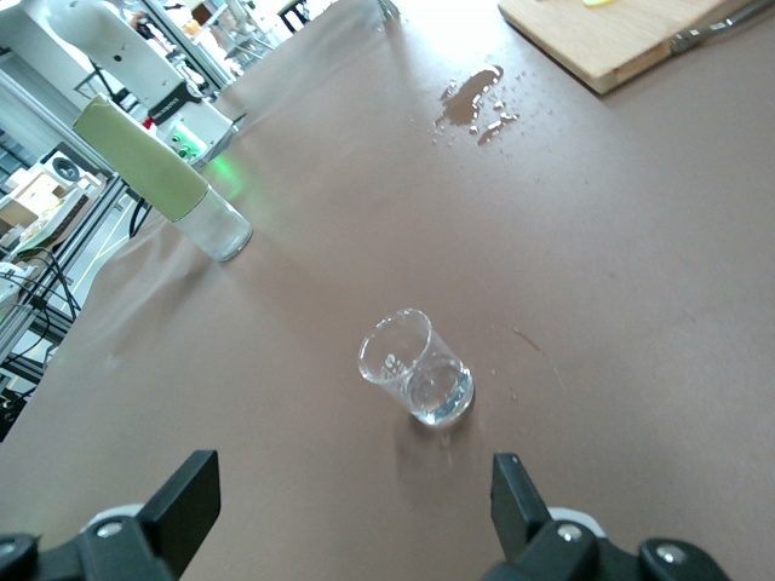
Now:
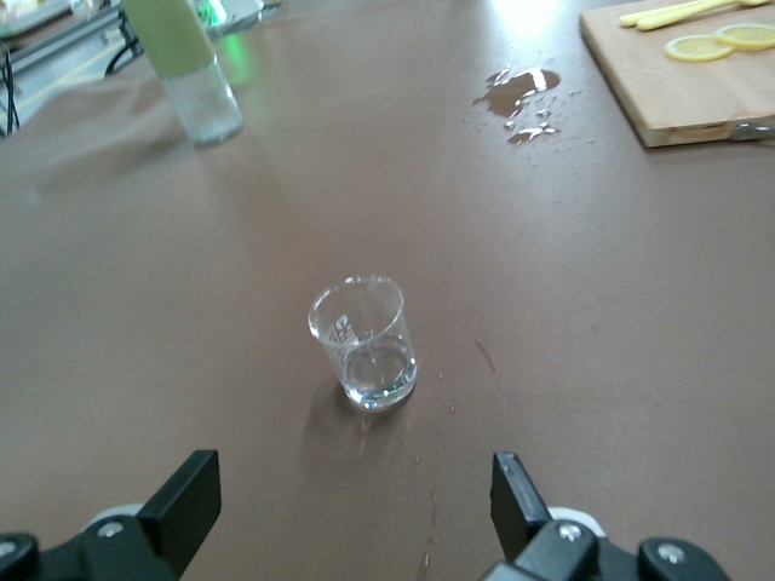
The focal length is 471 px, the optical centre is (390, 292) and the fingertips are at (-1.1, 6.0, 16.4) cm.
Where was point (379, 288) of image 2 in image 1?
[407, 319]
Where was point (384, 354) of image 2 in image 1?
[439, 372]
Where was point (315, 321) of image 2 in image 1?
[366, 369]
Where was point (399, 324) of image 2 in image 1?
[436, 343]
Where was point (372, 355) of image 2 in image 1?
[428, 377]
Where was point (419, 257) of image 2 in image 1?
[438, 277]
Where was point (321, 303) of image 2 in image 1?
[365, 352]
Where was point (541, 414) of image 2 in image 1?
[594, 370]
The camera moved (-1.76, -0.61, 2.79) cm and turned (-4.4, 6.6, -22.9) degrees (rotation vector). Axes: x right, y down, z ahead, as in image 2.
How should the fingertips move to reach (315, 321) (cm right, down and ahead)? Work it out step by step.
Same point in image 1: (366, 369)
Lens distortion: small
Corrected for the turn = (366, 369) rotated by (4.4, -6.6, 22.9) degrees = (292, 308)
Shift in x = 292 - 315 = -23 px
Pixels from centre = 292 - 390 = -98 px
Depth = (focal length * move right - pixels from centre * move ahead) / shift = (471 * (-1.76) - (-98) * 2.79) / (-23) = (-828.96 - (-273.42)) / (-23) = -555.54 / (-23) = 24.2 cm
Right of the camera = (x - centre x) * depth / focal length = (315 - 390) * 24.2 / 471 = -3.9 cm
Down from the camera = (y - centre y) * depth / focal length = (321 - 292) * 24.2 / 471 = 1.5 cm
Offset = (right, down, depth) - fingertips = (-3.9, 1.5, 24.2) - (-1.1, 6.0, 16.4) = (-2.8, -4.5, 7.8) cm
Would the fingertips close on that exact spot? no
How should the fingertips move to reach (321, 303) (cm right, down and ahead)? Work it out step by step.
Same point in image 1: (365, 352)
Lens distortion: small
Corrected for the turn = (365, 352) rotated by (4.4, -6.6, 22.9) degrees = (297, 292)
Shift in x = 297 - 321 = -24 px
Pixels from centre = 297 - 390 = -93 px
Depth = (focal length * move right - pixels from centre * move ahead) / shift = (471 * (-1.76) - (-93) * 2.79) / (-24) = (-828.96 - (-259.47)) / (-24) = -569.49 / (-24) = 23.7 cm
Right of the camera = (x - centre x) * depth / focal length = (321 - 390) * 23.7 / 471 = -3.5 cm
Down from the camera = (y - centre y) * depth / focal length = (303 - 292) * 23.7 / 471 = 0.6 cm
Offset = (right, down, depth) - fingertips = (-3.5, 0.6, 23.7) - (-1.1, 6.0, 16.4) = (-2.4, -5.4, 7.3) cm
Would the fingertips close on that exact spot? no
